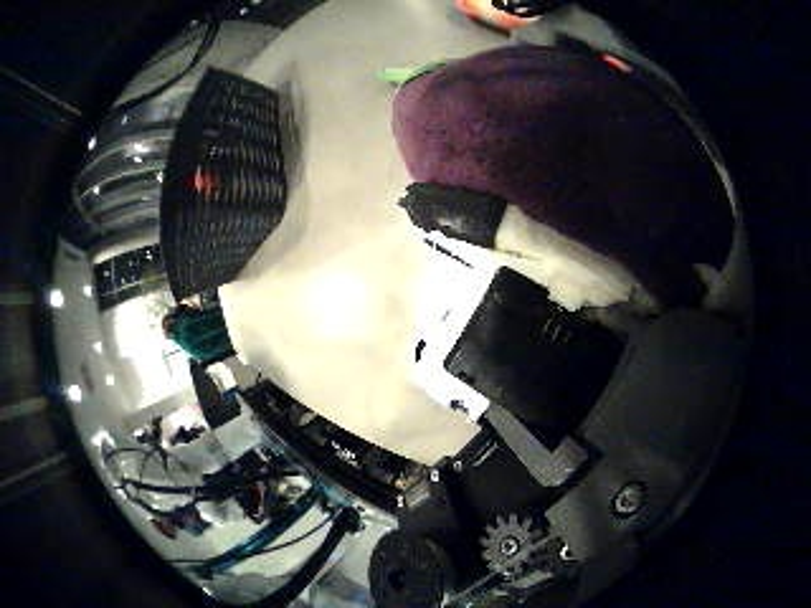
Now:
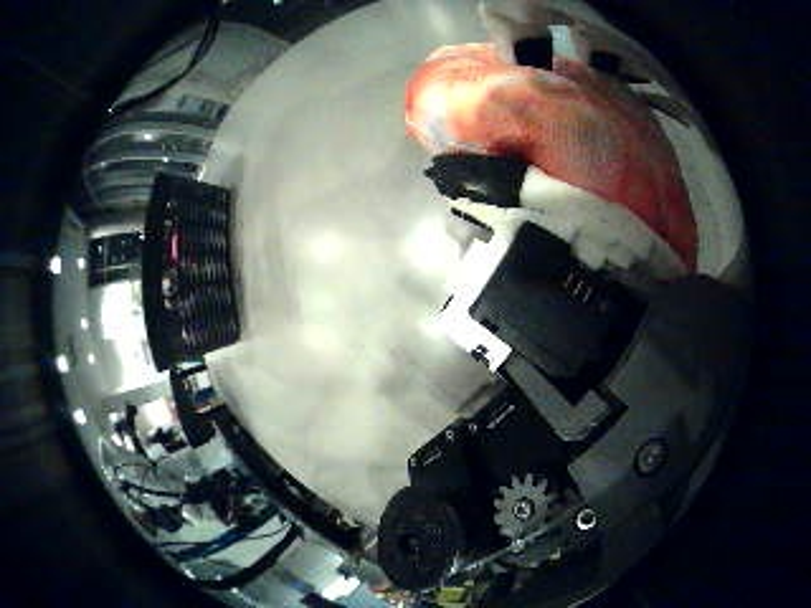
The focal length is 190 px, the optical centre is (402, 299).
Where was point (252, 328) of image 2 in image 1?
[313, 173]
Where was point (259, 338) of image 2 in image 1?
[326, 174]
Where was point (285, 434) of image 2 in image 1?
[347, 335]
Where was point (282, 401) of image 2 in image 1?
[356, 253]
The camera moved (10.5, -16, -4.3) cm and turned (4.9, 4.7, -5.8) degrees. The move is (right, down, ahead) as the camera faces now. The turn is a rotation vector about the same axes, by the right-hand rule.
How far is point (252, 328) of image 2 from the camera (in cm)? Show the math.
In image 1: (313, 173)
Lens distortion: too large to triangulate
Depth by eye ≈ 20.6 cm
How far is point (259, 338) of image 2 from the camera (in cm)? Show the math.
In image 1: (326, 174)
Lens distortion: too large to triangulate
Depth by eye ≈ 19.9 cm
